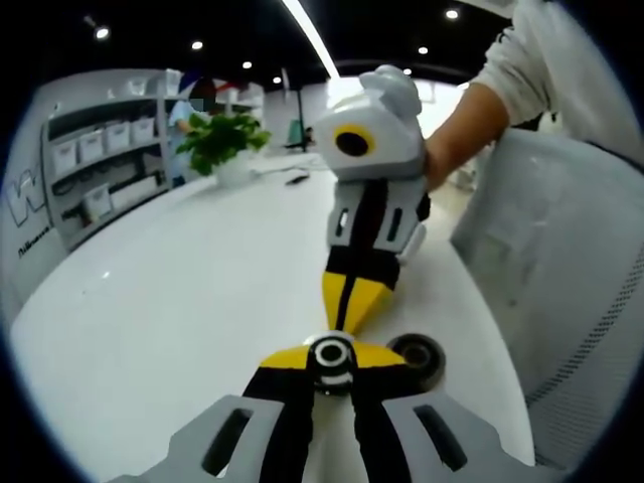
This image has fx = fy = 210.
The spot at (x=341, y=407) sits ten centimetres from the camera.
Seen from the camera, the spot at (x=394, y=199) lies at a depth of fifteen centimetres.
Relative to the camera, the spot at (x=274, y=103) sits at a depth of four hundred four centimetres.
The spot at (x=320, y=210) sits forty centimetres from the camera.
The distance from the camera to the spot at (x=251, y=403) is five centimetres.
From the viewpoint of this photo, the spot at (x=244, y=285) is twenty-one centimetres away.
The spot at (x=394, y=199) lies at a distance from the spot at (x=216, y=394) of about nineteen centimetres.
The spot at (x=216, y=394) sits eleven centimetres from the camera.
